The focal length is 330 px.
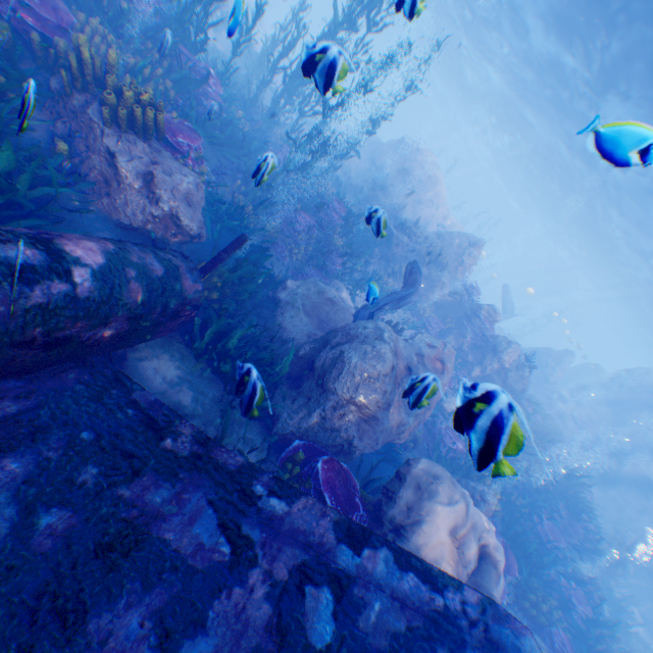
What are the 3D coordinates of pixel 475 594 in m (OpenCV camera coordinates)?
(1.61, 2.88, 3.51)

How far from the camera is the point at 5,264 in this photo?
9.09 ft

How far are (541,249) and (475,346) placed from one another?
198 ft

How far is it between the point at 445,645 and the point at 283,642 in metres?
1.57

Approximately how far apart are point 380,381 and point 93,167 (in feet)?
20.9

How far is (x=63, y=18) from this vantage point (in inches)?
239

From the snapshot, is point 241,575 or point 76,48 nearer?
point 241,575

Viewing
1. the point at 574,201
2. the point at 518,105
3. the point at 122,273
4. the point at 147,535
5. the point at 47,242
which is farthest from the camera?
the point at 574,201

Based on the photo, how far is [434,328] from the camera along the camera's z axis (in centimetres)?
1419

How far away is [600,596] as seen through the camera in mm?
11438

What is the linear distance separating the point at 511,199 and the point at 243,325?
60890 millimetres

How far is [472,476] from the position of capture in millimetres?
10055

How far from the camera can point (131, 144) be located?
5641 mm

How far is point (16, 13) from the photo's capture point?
231 inches

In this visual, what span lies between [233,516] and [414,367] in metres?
5.79

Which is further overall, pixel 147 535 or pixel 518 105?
pixel 518 105

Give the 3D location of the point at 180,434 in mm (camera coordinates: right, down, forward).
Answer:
(-1722, 1266, 3840)

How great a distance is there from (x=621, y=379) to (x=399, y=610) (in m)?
29.5

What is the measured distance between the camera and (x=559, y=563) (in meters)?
11.7

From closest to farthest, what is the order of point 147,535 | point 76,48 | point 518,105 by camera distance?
1. point 147,535
2. point 76,48
3. point 518,105

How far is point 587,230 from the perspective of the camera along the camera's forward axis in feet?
103

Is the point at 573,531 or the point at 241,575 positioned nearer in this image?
the point at 241,575

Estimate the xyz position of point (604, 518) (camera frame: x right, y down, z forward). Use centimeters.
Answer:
(1464, 1012, 1719)
